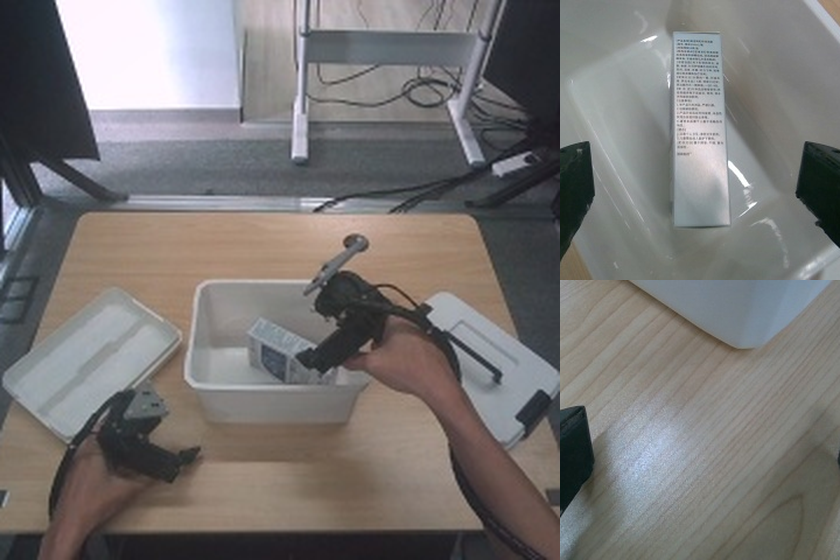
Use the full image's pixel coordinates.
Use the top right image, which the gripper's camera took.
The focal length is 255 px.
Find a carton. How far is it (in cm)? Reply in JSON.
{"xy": [698, 127], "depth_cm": 16.7}
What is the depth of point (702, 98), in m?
0.172
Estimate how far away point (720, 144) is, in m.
0.165
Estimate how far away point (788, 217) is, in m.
0.242
